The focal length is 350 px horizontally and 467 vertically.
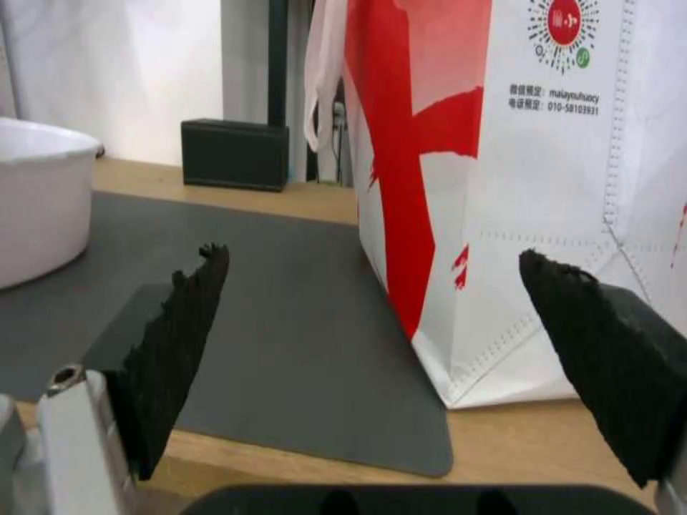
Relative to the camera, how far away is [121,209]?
1.801 feet

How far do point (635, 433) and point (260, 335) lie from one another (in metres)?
0.293

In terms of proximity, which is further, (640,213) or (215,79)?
(215,79)

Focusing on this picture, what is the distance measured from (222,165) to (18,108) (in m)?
0.622

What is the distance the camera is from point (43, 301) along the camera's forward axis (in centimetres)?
33.6

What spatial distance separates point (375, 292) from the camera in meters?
0.412

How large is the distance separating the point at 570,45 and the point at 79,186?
47.9cm

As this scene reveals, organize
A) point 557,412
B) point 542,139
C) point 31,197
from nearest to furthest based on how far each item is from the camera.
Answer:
point 542,139 < point 557,412 < point 31,197

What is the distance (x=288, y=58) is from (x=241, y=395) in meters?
0.823

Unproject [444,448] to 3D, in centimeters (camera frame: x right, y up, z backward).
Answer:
(6.7, -9.5, -23.0)

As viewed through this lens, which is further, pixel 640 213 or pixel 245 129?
pixel 245 129

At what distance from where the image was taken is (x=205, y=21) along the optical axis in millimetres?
782

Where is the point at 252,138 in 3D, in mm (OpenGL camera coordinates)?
(-181, 177, -696)

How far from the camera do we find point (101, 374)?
0.237ft

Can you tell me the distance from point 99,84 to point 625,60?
101.9cm

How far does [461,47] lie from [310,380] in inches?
8.33

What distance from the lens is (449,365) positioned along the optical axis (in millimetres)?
243

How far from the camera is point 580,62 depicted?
8.10 inches

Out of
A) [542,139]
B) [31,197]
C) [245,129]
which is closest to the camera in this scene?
[542,139]

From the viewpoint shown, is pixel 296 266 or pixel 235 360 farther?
pixel 296 266

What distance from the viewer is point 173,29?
795mm

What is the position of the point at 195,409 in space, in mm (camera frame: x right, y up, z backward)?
(-107, -83, -252)

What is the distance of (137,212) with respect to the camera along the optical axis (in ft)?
1.788
